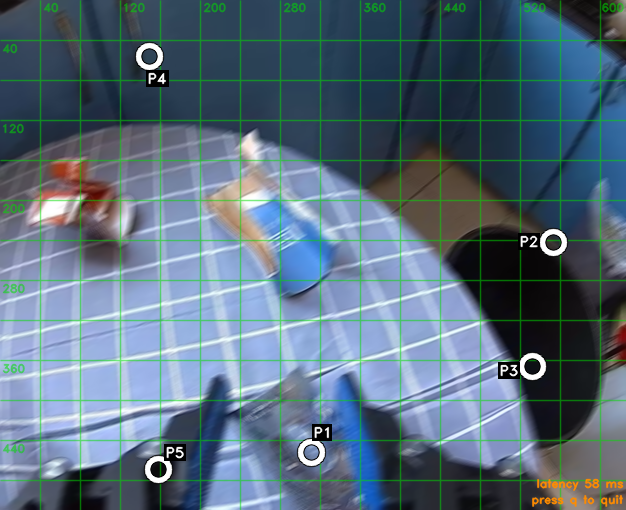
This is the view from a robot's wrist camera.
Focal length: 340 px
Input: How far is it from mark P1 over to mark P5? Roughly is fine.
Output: That's roughly 6 centimeters.
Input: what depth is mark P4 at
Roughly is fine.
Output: It's roughly 30 centimeters from the lens.
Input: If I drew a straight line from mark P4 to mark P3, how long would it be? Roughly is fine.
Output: roughly 58 centimeters
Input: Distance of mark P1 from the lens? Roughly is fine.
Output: It's roughly 10 centimeters from the lens.
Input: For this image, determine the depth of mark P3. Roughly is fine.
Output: 36 centimeters or so.
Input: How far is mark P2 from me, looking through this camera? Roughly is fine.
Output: Mark P2 sits about 106 centimeters away.
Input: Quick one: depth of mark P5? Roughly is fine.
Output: Looks like 6 centimeters.
